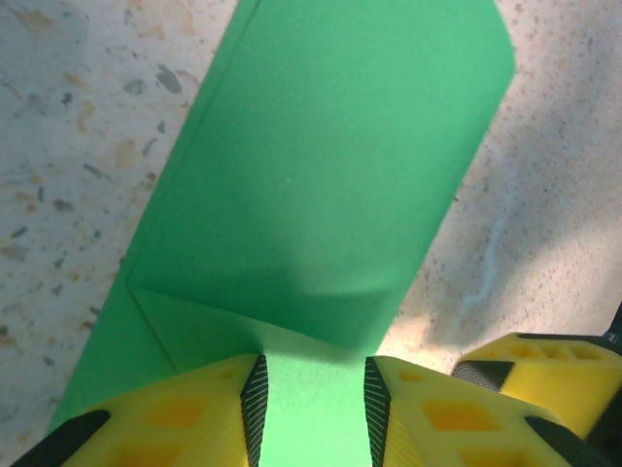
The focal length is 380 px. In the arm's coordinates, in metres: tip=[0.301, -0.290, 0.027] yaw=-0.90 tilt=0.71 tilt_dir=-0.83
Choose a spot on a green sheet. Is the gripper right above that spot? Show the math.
Green sheet: at (340, 117)
Where the gripper would land: (277, 337)
Error right in the picture ~ 0.021 m
Error up in the picture ~ 0.057 m
Picture right, in the arm's axes = (cos(yaw), sin(yaw)) = (cos(-0.90), sin(-0.90)) = (0.622, -0.783)
Picture up, in the arm's axes = (-sin(yaw), cos(yaw)) = (0.783, 0.622)
Move = error right * picture right + error up * picture up = 0.021 * (0.622, -0.783) + 0.057 * (0.783, 0.622) = (0.058, 0.019) m
Target = tip + move = (0.301, -0.290) + (0.058, 0.019) = (0.359, -0.271) m
Length of the move = sqrt(0.058**2 + 0.019**2) = 0.061 m
Lined up (within 0.02 m)? 0.061 >= 0.02, so no
